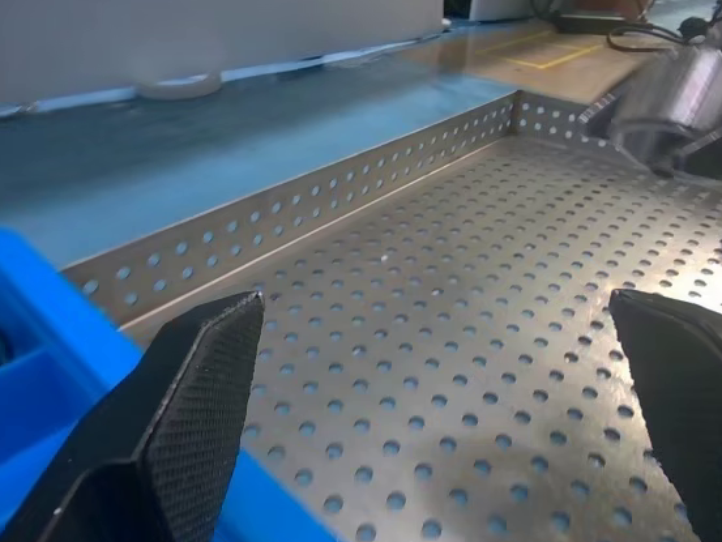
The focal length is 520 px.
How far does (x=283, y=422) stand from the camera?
0.199m

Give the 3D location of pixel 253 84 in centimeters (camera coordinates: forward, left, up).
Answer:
(59.9, 12.6, 22.0)

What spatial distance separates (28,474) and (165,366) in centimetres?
13.6

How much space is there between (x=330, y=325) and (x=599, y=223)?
19.9cm

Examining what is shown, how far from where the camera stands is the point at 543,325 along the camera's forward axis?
244 mm

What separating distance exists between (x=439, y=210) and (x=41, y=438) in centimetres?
25.1

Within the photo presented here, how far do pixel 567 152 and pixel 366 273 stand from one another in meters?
0.253

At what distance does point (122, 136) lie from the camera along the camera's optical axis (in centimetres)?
46.1

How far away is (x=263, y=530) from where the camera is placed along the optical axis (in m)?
0.106

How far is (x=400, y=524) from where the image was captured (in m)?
0.164

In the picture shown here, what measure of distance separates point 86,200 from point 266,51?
1.130 feet

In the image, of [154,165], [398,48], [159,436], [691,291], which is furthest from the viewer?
[398,48]

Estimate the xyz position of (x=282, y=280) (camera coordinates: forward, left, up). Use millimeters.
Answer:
(279, 42, -5)

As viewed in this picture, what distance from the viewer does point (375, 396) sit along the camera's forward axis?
209mm

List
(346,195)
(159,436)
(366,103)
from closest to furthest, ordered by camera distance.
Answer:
(159,436) → (346,195) → (366,103)

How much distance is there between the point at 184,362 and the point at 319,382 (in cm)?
14.9

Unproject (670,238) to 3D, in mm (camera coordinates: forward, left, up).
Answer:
(311, -196, 21)

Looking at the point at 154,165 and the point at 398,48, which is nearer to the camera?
the point at 154,165

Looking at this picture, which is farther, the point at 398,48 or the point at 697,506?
the point at 398,48

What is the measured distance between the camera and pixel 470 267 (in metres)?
0.290

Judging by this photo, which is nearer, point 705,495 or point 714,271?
point 705,495

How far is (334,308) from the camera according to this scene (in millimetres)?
260

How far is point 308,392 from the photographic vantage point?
21.4cm
